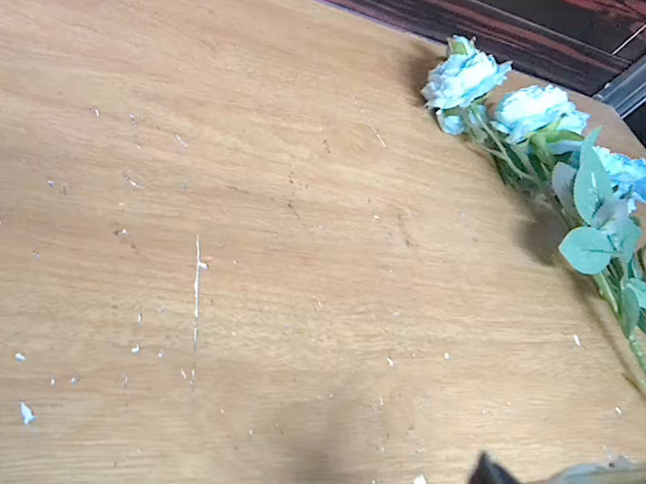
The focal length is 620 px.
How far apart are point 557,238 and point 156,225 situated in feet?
1.223

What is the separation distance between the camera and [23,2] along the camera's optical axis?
333 mm

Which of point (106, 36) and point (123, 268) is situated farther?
point (106, 36)

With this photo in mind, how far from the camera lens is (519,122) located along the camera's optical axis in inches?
21.14

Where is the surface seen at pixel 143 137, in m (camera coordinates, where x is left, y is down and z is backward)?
(0.102, -0.055, -0.336)

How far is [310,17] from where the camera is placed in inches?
21.06

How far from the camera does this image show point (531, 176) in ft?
1.812

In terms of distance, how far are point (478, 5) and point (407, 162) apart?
0.274m

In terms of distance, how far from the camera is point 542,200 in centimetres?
58.1

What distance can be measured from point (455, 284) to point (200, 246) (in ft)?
0.627

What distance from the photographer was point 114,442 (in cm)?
24.0

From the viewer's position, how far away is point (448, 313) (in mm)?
420

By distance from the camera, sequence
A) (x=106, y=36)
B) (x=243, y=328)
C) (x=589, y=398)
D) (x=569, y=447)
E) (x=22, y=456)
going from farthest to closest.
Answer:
1. (x=589, y=398)
2. (x=569, y=447)
3. (x=106, y=36)
4. (x=243, y=328)
5. (x=22, y=456)

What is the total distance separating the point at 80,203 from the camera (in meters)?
0.286

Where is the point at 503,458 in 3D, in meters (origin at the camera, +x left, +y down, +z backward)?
(-0.089, 0.104, -0.378)

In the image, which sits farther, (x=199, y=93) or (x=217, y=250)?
(x=199, y=93)

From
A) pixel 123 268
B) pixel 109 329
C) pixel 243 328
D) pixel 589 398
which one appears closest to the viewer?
pixel 109 329

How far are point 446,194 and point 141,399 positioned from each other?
0.312 m

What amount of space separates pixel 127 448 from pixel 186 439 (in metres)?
0.027

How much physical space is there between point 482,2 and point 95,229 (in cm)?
53.2

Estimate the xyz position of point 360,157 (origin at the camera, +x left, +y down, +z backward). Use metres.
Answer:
(-0.024, -0.059, -0.460)

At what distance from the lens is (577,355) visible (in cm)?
48.3

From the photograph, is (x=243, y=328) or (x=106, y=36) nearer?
(x=243, y=328)
